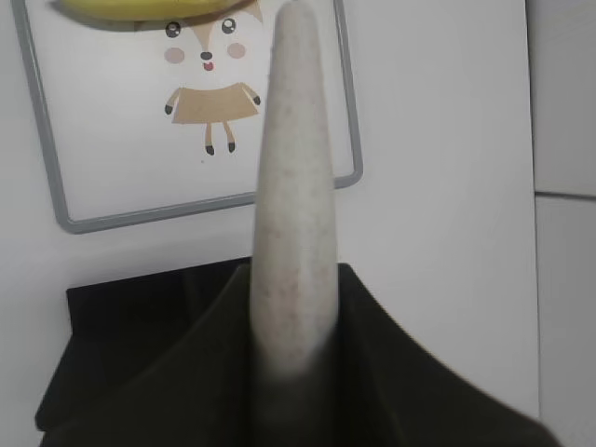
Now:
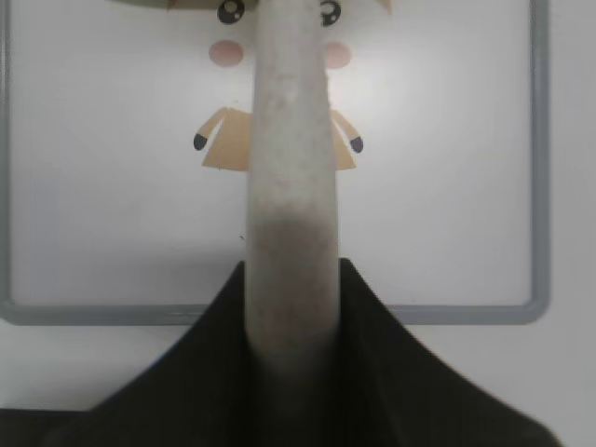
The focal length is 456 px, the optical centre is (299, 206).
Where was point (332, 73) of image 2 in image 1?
[236, 60]
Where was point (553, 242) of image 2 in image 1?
[364, 139]
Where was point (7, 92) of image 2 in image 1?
[39, 92]
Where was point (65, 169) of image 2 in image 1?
[87, 134]
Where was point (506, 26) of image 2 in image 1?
[323, 28]
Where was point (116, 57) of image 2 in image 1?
[107, 63]
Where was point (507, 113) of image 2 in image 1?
[331, 74]
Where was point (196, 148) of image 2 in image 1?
[167, 113]
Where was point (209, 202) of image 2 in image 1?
[179, 143]
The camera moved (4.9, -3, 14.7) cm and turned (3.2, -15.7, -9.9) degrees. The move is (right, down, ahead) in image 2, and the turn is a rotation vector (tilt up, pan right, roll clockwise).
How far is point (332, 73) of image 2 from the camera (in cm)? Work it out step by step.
Same point in image 1: (236, 60)
Lens distortion: small
Without the rotation = (236, 60) rotated by (-3.2, 15.7, 9.9) degrees = (385, 89)
Disparity in x = 385 − 332 = 53 px
Pixels from centre = 385 − 299 = 86 px
Depth = (focal length × move right − pixels from centre × move ahead) / disparity = (456 × 4.9 − 86 × 14.7) / 53 = (2234.4 − 1264.2) / 53 = 970.2 / 53 = 18.3 cm
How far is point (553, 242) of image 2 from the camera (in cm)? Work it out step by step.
Same point in image 1: (364, 139)
Lens distortion: small
Without the rotation = (364, 139) rotated by (-3.2, 15.7, 9.9) degrees = (508, 185)
Disparity in y = 185 − 242 = -57 px
Pixels from centre = 185 − 206 = -21 px
Depth = (focal length × move down − pixels from centre × move ahead) / disparity = (456 × (-3) − (-21) × 14.7) / (-57) = (-1368 − (-308.7)) / (-57) = -1059.3 / (-57) = 18.6 cm
